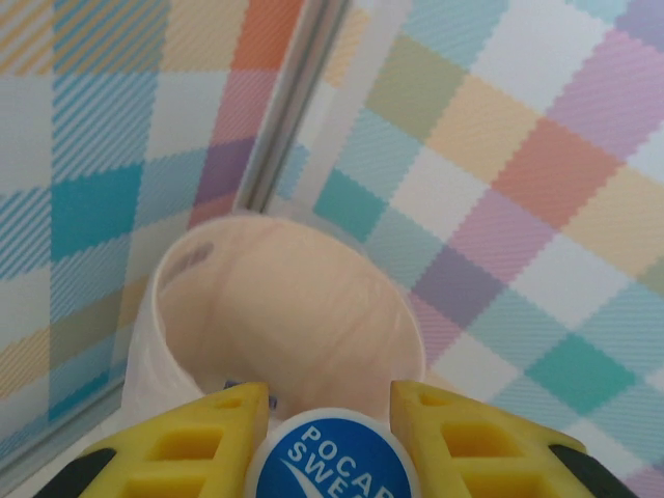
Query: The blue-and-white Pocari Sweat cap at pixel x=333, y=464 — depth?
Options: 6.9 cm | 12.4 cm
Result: 6.9 cm
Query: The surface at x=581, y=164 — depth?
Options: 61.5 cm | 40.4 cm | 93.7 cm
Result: 40.4 cm
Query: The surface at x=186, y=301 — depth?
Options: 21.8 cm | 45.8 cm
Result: 45.8 cm
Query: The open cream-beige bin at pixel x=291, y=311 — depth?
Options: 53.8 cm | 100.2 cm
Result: 53.8 cm
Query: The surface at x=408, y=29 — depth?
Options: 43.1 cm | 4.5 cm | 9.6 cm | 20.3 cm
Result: 43.1 cm
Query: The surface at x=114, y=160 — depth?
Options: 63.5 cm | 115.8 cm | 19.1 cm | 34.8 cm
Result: 34.8 cm
